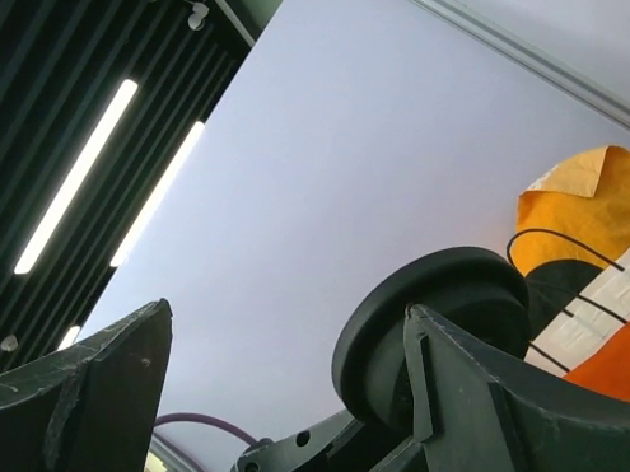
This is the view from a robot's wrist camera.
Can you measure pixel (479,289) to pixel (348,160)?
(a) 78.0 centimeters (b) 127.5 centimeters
a
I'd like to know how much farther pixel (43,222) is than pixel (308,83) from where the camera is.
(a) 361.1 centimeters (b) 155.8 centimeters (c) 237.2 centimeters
b
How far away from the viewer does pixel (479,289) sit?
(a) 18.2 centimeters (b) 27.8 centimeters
a
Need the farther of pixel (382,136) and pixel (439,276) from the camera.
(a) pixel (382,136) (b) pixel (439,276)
a
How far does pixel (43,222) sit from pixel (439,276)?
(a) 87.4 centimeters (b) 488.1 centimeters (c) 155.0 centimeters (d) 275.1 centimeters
d
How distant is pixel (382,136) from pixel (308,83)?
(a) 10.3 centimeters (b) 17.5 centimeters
b
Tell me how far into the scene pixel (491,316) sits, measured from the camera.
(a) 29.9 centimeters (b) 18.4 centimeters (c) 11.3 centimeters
b
